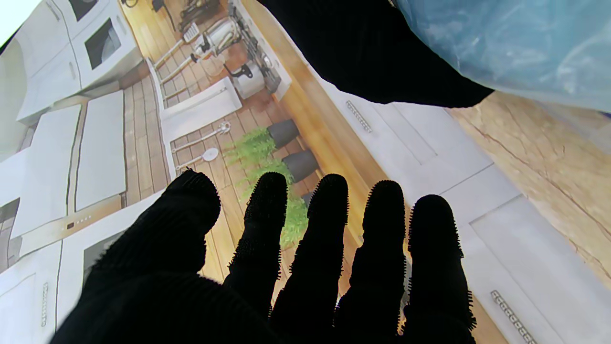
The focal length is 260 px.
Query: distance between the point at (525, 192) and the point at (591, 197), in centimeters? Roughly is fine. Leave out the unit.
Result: 8
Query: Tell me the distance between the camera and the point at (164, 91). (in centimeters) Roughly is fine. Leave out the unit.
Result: 63
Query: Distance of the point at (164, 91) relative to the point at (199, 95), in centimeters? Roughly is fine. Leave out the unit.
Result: 11
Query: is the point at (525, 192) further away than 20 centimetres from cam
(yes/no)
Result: yes
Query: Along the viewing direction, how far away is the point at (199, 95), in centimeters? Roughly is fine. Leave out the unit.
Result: 59
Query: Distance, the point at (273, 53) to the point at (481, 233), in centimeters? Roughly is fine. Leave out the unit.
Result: 51
